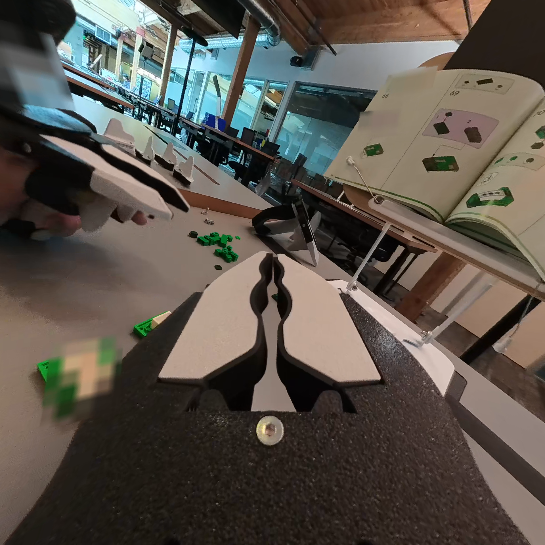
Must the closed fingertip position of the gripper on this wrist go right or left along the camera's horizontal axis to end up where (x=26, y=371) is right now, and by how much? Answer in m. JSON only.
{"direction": "left", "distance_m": 0.140}

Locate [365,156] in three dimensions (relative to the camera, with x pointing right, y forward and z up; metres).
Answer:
(0.139, 0.341, 0.173)

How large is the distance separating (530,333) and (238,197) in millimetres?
3738

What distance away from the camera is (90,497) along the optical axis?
4.0 centimetres

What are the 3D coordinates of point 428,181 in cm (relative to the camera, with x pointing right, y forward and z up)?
(19.3, 28.2, 11.2)

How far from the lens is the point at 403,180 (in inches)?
11.73

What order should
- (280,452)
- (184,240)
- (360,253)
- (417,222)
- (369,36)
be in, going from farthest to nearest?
1. (369,36)
2. (360,253)
3. (184,240)
4. (417,222)
5. (280,452)

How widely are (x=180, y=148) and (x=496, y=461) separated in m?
1.25

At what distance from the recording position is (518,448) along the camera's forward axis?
0.832ft

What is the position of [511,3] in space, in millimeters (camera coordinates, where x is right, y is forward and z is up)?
(297, 285, 335)

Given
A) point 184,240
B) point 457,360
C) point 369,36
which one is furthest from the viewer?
point 369,36

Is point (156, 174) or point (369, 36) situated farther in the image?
point (369, 36)

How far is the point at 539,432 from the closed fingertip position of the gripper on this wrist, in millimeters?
442

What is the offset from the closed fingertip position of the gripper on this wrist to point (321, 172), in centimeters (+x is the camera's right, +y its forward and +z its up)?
(100.3, 456.9, 205.8)

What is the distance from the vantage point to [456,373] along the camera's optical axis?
1.125 feet

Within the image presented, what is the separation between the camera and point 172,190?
21.3cm

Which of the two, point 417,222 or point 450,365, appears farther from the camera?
point 450,365

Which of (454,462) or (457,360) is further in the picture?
(457,360)

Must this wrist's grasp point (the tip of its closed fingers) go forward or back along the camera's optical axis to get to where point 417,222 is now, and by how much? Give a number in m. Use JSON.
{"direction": "forward", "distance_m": 0.146}

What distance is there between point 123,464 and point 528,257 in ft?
1.04

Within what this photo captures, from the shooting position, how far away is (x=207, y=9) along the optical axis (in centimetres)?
379.3

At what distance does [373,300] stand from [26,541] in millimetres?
473

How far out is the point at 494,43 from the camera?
288 mm

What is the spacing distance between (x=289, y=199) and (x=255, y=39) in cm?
557.2

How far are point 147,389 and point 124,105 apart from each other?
2.83 meters

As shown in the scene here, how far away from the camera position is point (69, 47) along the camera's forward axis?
3794 millimetres

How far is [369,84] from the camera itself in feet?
12.69
